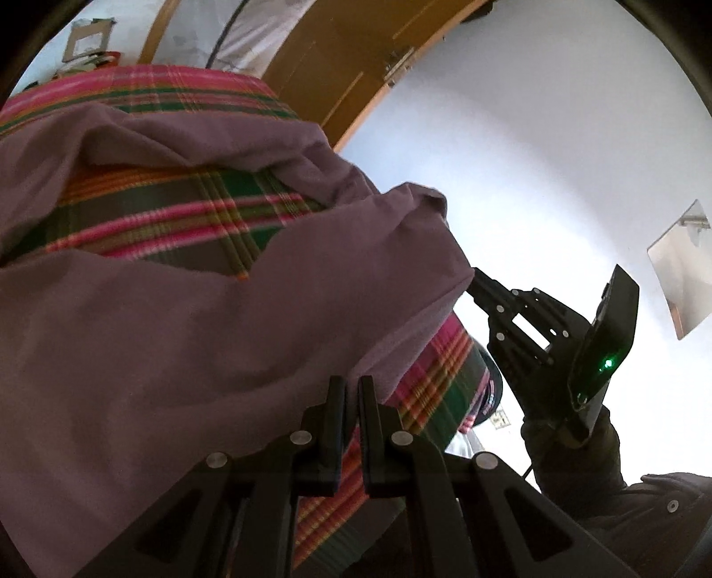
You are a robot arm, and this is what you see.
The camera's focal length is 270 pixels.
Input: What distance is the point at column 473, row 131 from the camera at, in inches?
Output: Roughly 32.5 in
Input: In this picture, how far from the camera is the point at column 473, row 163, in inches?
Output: Roughly 34.8 in
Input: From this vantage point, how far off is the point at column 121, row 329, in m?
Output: Roughly 0.106 m
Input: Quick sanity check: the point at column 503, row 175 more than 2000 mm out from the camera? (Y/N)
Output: N
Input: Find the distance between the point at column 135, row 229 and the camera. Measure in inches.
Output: Roughly 5.5 in
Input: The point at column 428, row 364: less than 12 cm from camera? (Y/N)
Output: N
